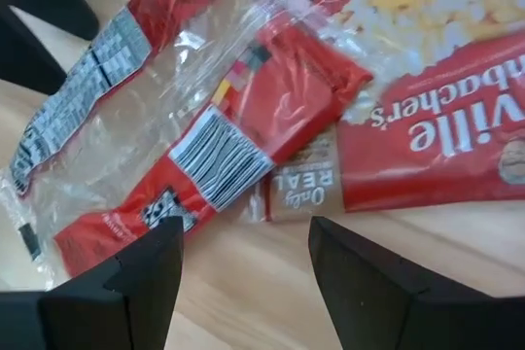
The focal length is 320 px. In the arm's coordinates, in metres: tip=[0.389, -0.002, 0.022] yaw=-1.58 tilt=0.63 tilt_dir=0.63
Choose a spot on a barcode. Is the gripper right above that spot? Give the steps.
Barcode: at (214, 154)
Going straight down, the gripper lands at: (272, 230)
Error right in the image ≈ -0.018 m
Error up in the image ≈ 0.031 m
Image right, in the arm's axes = (cos(yaw), sin(yaw)) = (cos(-1.58), sin(-1.58)) = (-0.009, -1.000)
Image up, in the arm's axes = (-sin(yaw), cos(yaw)) = (1.000, -0.009)
Move = error right × image right + error up × image up = -0.018 × (-0.009, -1.000) + 0.031 × (1.000, -0.009) = (0.031, 0.018) m
New position = tip + move = (0.389, -0.002) + (0.031, 0.018) = (0.420, 0.016) m
Distance to move = √(0.031² + 0.018²) = 0.036 m
Lined up (within 0.02 m)? 0.036 ≥ 0.02, so no
